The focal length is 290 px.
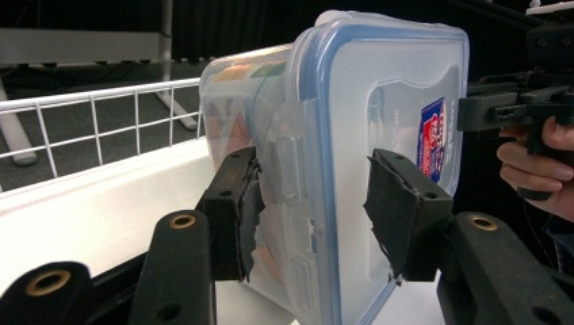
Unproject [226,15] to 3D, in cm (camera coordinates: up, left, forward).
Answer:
(109.2, 44.9, 217.0)

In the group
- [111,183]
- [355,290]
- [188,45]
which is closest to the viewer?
[355,290]

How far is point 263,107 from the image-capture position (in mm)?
108

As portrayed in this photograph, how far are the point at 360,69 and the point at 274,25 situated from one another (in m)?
1.292

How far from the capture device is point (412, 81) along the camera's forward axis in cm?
16.0

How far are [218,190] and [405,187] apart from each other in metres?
0.050

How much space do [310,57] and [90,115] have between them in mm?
1856

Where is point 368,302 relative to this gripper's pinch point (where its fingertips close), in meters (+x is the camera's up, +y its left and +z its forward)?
(-0.061, -0.027, 0.019)

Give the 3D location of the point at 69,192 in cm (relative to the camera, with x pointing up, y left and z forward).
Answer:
(-1.8, 12.7, 17.0)

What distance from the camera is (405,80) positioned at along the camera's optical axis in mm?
152

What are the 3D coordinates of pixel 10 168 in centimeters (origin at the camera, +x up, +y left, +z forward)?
(-2.3, 112.9, 118.9)

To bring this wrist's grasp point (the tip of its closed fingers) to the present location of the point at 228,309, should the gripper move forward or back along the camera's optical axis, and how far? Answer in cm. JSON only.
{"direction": "forward", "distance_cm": 5.2}

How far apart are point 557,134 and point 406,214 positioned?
21.6cm

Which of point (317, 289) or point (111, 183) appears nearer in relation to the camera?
point (317, 289)

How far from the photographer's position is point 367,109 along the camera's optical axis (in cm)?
11.3

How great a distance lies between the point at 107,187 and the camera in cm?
18.1

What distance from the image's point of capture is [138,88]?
184 mm

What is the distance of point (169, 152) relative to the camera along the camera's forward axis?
21.9cm

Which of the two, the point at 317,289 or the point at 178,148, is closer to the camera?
the point at 317,289

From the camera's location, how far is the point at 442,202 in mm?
71

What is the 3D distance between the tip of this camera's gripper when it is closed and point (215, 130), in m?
0.071

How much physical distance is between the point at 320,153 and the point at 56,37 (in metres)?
1.742

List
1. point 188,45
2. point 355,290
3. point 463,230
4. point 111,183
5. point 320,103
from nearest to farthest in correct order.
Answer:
point 463,230, point 320,103, point 355,290, point 111,183, point 188,45

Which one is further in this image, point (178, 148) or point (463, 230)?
point (178, 148)

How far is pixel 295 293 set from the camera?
117mm

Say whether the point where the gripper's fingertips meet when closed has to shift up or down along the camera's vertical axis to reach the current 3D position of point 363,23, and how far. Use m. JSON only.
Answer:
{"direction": "up", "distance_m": 0.049}

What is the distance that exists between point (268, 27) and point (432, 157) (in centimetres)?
125.9
